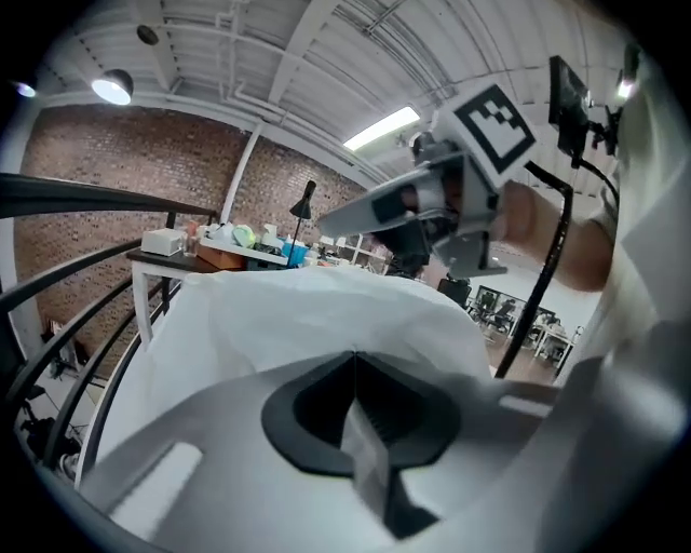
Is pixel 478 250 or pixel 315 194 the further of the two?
pixel 315 194

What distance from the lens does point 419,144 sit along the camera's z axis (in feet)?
0.40

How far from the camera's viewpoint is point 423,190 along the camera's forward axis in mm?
105

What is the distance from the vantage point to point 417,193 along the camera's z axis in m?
0.11

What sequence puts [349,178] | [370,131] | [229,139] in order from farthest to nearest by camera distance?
[349,178]
[229,139]
[370,131]

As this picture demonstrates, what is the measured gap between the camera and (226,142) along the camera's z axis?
175.2cm

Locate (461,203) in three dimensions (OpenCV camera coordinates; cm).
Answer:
(7.6, -4.7, 9.4)

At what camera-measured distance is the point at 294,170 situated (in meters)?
2.47

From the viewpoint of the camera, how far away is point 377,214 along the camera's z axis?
0.12 meters

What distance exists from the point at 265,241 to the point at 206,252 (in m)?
0.28

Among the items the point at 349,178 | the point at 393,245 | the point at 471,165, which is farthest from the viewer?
the point at 349,178

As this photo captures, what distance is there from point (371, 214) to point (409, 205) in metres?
0.03

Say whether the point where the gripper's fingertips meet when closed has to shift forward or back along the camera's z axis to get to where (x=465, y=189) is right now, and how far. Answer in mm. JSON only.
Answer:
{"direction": "back", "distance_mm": 23}

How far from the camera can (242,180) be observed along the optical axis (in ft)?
6.86

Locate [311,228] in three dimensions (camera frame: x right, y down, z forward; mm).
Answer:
(-714, -825, 2934)

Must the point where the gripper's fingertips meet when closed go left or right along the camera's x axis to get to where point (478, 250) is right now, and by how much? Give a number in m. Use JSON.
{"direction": "right", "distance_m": 0.096}

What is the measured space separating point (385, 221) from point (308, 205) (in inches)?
34.39

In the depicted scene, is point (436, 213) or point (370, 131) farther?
point (370, 131)

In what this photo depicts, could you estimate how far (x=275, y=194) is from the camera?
243.8 centimetres

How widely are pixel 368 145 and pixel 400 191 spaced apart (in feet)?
11.24

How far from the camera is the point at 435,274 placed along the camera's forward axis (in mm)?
5553

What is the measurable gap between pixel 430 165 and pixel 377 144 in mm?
3248

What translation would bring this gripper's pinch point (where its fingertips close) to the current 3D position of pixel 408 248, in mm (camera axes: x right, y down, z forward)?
(56, -79, 61)

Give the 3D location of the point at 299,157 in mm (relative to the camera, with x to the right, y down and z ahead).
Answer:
(-881, -2027, 2447)

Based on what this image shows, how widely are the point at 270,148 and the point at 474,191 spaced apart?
10.475 ft

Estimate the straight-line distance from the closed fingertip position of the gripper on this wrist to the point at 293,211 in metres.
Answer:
0.94

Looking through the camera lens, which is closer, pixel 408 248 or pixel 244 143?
pixel 408 248
